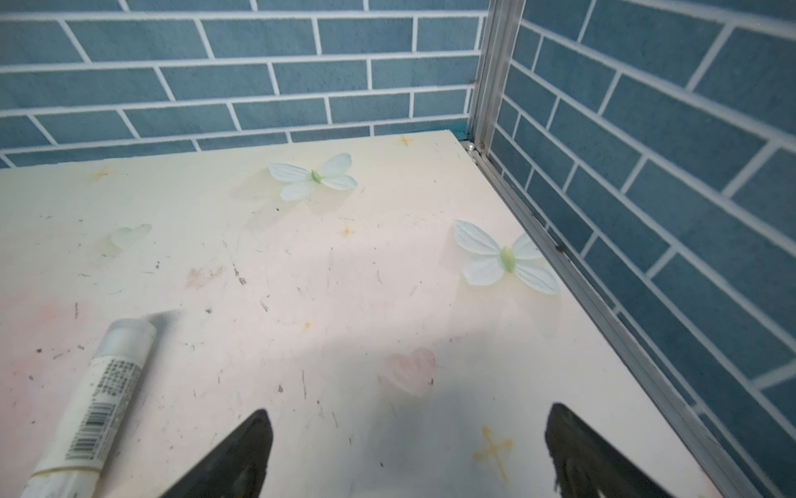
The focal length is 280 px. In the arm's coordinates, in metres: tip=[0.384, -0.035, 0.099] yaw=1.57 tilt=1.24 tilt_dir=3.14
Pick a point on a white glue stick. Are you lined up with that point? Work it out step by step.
White glue stick: at (117, 357)
Spot straight below the gripper: (399, 476)
Offset right in the image ~ -0.178 m
Offset up in the image ~ 0.054 m
Image right, in the arm's axes = (cos(yaw), sin(yaw)) = (cos(1.57), sin(1.57)) = (0.001, 1.000)
Image up, in the arm's axes = (-sin(yaw), cos(yaw)) = (-1.000, 0.001)
Move = offset right * image right + offset up * image up = -0.178 * (0.001, 1.000) + 0.054 * (-1.000, 0.001) = (-0.054, -0.178) m
Goal = tip + move = (0.384, -0.035) + (-0.054, -0.178) = (0.330, -0.213) m
Length of the move = sqrt((-0.054)**2 + (-0.178)**2) = 0.186 m
Lined up (within 0.02 m)? 0.186 >= 0.02, so no
